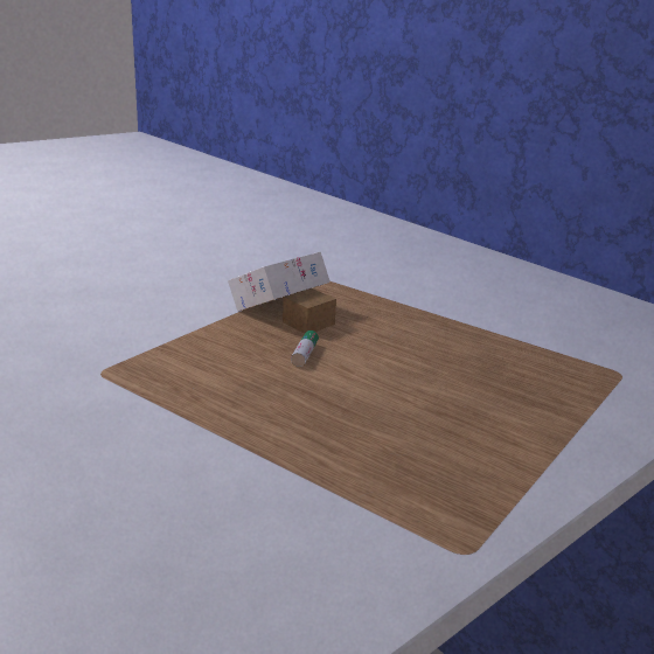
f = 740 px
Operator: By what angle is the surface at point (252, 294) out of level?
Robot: ~90°.
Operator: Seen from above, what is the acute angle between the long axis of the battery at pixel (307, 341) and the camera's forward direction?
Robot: ~11°.
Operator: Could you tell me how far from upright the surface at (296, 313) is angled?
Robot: ~0°.
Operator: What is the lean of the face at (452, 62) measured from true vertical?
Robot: ~0°.
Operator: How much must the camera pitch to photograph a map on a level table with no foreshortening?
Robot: ~65°.
